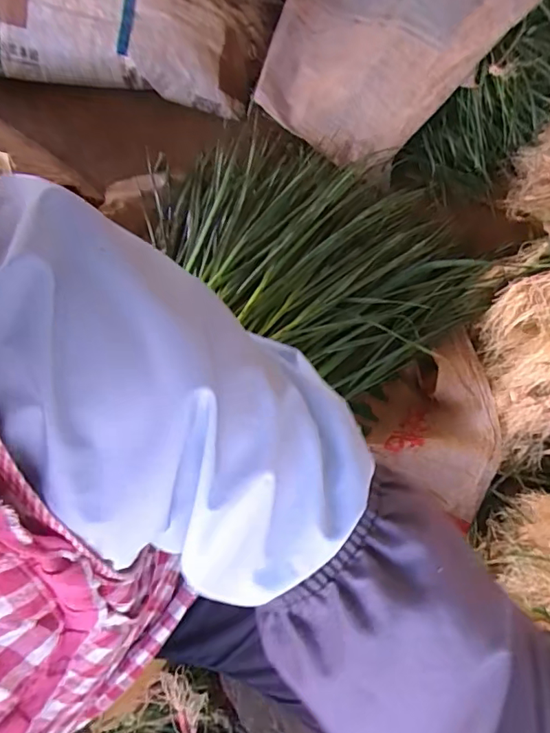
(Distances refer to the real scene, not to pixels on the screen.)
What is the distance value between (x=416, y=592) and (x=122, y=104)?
48.28 inches

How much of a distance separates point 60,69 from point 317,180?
64.0cm

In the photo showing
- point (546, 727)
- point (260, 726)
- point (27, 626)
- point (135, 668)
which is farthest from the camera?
point (260, 726)

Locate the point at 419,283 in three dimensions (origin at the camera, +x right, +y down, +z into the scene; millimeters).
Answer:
(243, -139, 847)

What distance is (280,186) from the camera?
0.913 metres

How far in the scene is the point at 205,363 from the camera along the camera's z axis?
0.166 m

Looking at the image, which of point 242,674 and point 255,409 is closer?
point 255,409

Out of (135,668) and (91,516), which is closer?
(91,516)

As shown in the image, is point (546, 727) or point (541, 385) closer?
point (546, 727)

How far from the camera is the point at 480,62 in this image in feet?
3.218

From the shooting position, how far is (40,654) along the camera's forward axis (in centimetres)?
20.1

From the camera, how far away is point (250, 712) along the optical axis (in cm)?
62.7

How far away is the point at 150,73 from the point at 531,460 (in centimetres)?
103.9

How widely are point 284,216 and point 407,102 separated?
41.4 centimetres

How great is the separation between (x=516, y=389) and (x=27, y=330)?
0.757m

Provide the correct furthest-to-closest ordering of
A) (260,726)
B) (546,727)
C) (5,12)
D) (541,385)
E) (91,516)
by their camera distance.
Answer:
(5,12), (541,385), (260,726), (546,727), (91,516)

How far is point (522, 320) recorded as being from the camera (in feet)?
2.484

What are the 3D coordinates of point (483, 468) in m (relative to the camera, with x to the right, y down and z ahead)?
(0.315, 0.154, 0.752)

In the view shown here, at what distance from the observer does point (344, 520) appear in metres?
0.193

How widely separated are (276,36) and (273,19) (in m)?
0.186

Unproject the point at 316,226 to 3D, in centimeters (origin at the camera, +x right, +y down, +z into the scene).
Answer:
(6.8, -22.6, 81.6)

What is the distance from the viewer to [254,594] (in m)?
0.189

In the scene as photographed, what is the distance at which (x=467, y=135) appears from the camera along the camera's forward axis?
1.051 metres
